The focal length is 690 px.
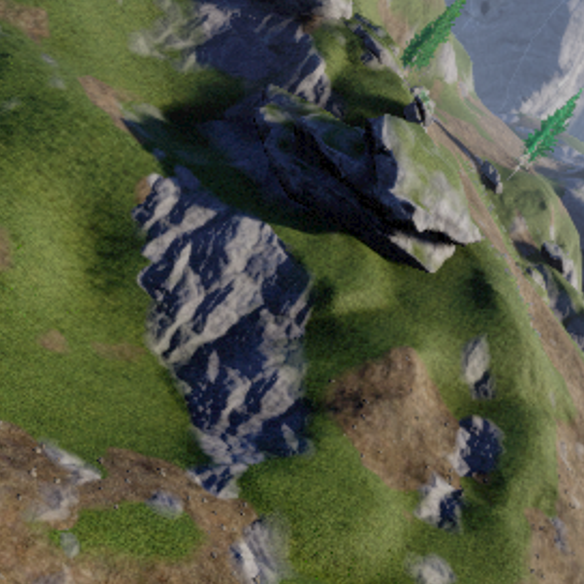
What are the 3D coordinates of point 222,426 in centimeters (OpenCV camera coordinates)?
(-356, 706, 3501)

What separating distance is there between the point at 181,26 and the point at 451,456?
43087 millimetres

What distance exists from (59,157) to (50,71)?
7161mm

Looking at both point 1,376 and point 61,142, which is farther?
point 61,142

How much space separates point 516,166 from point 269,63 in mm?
29814

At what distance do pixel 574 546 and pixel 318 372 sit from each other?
17.7m

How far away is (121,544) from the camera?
71.9 feet

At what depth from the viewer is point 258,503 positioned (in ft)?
93.5

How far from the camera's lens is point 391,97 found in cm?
6114

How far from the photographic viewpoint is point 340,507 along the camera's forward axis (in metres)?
30.3

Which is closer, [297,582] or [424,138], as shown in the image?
[297,582]

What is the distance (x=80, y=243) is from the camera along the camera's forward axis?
139 feet

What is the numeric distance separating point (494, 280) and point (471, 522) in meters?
21.9

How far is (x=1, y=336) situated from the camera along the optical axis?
32487 mm

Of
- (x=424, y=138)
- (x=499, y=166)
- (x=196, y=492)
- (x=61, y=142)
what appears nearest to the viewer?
(x=196, y=492)

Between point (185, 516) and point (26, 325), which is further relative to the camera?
point (26, 325)

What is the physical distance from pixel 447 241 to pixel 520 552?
2498cm

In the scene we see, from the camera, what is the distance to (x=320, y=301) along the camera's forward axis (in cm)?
4371

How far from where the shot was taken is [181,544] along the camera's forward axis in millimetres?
23414

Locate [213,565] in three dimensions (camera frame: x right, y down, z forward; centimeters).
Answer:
(-280, 980, 2322)

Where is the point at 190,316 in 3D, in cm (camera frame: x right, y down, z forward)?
(-599, 177, 4179)

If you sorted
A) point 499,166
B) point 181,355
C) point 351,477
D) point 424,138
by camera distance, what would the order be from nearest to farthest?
point 351,477 < point 181,355 < point 424,138 < point 499,166

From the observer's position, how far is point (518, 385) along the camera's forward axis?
45799mm
